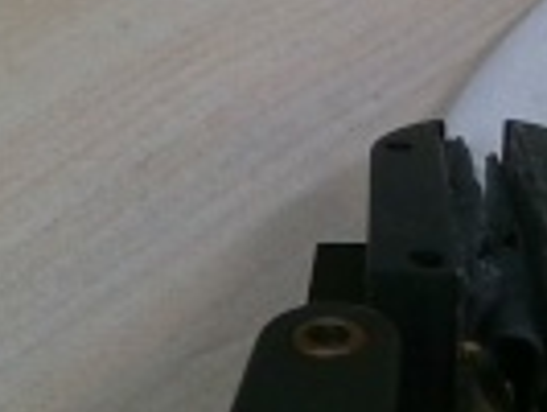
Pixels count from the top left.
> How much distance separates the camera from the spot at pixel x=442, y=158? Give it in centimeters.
8.8 cm.
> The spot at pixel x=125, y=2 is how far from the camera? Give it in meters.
It's about 0.128 m away.
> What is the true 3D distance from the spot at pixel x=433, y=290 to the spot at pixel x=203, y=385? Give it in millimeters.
Somewhere around 44 mm.
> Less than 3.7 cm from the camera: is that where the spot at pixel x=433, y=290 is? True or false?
false
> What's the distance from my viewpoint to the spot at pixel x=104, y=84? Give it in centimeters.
Close to 12.3 cm.
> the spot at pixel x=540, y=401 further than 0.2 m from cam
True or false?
false
